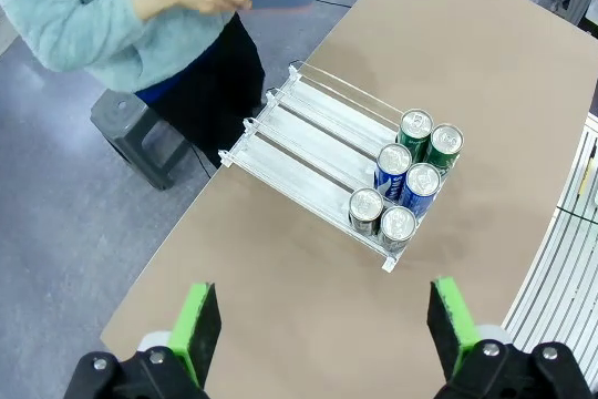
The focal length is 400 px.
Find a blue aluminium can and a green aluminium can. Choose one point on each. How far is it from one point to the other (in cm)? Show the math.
Blue aluminium can: pixel (395, 157), depth ~ 58.4 cm
Green aluminium can: pixel (415, 126), depth ~ 60.1 cm
Difference in the image plane ~ 5.9 cm
Depth difference = 60.1 - 58.4 = 1.7 cm
Total distance = sqrt(difference in the image plane**2 + depth difference**2) = sqrt(5.9**2 + 1.7**2) = 6.1 cm
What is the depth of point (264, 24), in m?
2.10
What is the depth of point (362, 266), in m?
0.67
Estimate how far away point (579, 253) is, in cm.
75.9
